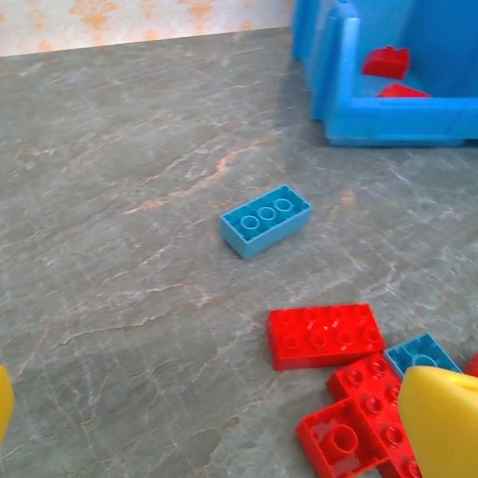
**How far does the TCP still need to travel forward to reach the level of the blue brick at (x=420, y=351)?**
0.108 meters

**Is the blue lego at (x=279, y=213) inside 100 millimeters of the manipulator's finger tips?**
no

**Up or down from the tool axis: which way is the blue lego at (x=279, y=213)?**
down

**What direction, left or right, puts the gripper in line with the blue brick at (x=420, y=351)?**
right

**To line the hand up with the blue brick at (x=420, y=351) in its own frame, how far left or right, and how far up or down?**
0.125 meters to the right and 0.085 meters down

